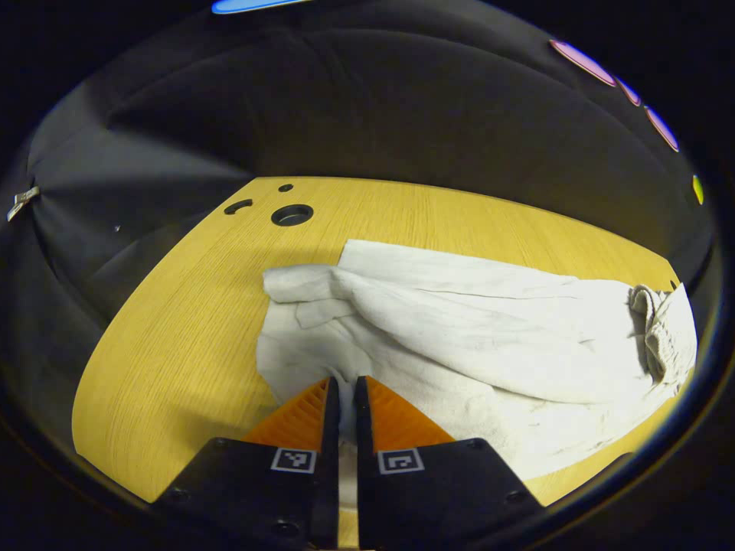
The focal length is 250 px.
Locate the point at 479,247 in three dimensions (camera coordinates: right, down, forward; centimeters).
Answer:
(11.9, -3.4, 24.0)

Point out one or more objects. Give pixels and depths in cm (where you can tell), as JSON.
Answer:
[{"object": "wooden table", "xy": [191, 329], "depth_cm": 16.5}, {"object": "gathered waistband", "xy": [653, 329]}]

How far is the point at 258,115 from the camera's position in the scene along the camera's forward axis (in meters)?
0.239

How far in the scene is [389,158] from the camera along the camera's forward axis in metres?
0.302

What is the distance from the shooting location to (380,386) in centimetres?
12.4

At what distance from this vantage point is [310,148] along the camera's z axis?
0.298 metres

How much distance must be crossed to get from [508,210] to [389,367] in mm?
298

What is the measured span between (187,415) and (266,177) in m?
0.411

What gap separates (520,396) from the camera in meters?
0.125

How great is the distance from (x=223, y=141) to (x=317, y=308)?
0.336 metres

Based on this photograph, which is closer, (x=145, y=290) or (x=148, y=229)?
(x=145, y=290)

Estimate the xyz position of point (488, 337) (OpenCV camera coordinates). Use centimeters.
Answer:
(8.7, 4.9, 15.4)

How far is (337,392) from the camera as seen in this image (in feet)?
0.387

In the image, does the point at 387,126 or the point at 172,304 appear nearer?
the point at 172,304

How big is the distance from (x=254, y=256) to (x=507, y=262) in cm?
25.8

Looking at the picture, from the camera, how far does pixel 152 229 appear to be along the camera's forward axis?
12.40 inches

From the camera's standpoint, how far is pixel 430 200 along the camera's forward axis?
0.307m
